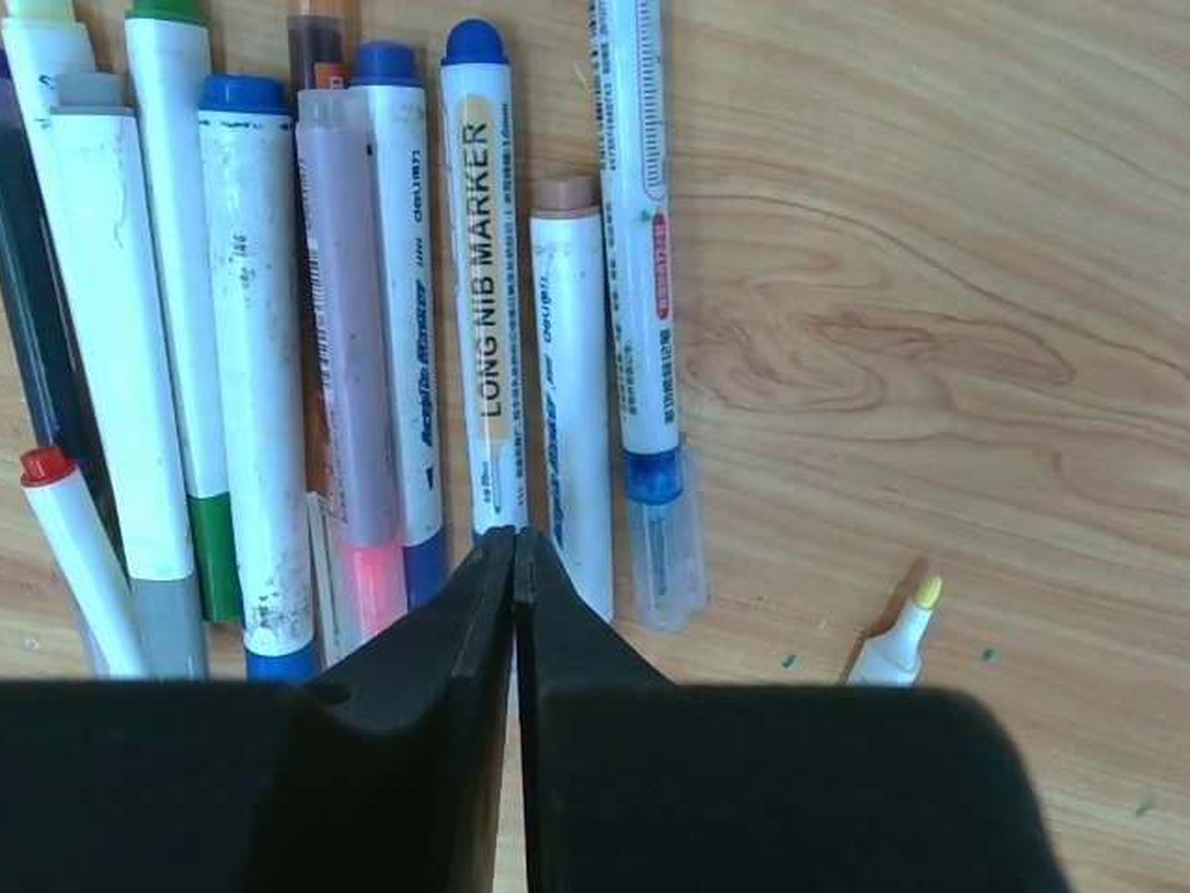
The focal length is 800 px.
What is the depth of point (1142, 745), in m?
0.193
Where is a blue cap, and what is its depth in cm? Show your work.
Position in the image: (383, 60)
Opposite edges: (355, 62), (416, 64)
Apparent size = √((416 − 355)² + (64 − 62)²) = 61 px
True size ≈ 1.0 cm
Depth = focal length × true size ÷ apparent size = 800 × 1.0 ÷ 61 = 13.1 cm
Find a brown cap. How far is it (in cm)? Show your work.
Position in the image: (564, 194)
Opposite edges: (536, 195), (597, 195)
Apparent size = 597 − 536 = 61 px
True size ≈ 1.1 cm
Depth = focal length × true size ÷ apparent size = 800 × 1.1 ÷ 61 = 14.4 cm
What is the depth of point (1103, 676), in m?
0.186
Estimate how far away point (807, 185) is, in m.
0.148
